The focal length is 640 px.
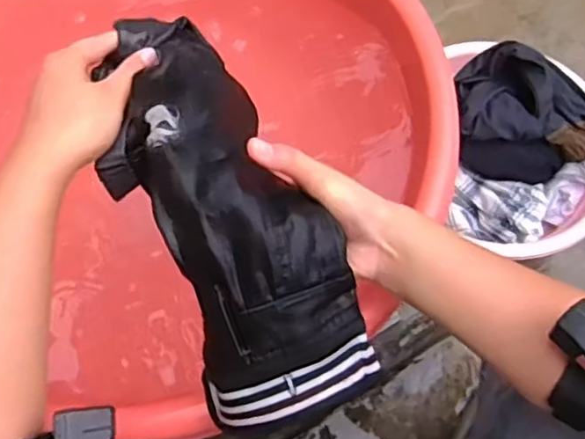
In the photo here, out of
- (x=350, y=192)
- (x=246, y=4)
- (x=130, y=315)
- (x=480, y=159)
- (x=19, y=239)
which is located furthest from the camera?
(x=480, y=159)

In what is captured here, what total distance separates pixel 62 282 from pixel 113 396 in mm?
109

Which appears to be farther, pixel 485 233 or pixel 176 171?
pixel 485 233

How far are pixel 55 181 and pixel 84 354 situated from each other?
0.648ft

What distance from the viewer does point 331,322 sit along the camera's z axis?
42.5 centimetres

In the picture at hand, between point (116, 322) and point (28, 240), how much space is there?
0.202 m

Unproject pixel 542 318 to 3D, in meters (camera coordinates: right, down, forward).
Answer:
(0.159, 0.063, 0.406)

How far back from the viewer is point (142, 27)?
1.629ft

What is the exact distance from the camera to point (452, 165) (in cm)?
57.5

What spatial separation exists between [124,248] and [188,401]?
15.3 centimetres

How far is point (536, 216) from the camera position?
886mm

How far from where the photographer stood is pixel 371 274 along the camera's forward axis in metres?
0.453

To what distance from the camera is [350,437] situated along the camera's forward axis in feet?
2.909

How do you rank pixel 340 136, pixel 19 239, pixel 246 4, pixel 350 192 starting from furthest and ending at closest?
pixel 246 4, pixel 340 136, pixel 350 192, pixel 19 239

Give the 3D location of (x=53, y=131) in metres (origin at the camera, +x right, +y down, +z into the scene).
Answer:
(-0.149, -0.055, 0.406)

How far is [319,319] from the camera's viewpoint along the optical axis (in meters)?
0.418

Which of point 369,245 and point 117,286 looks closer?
point 369,245

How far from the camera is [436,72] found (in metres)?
0.598

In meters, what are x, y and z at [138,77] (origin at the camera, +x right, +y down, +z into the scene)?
(-0.108, -0.099, 0.453)

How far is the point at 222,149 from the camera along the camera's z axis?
414 mm

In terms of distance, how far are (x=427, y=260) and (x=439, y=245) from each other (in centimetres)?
1.3

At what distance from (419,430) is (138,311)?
49.0cm

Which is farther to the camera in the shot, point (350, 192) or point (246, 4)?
point (246, 4)
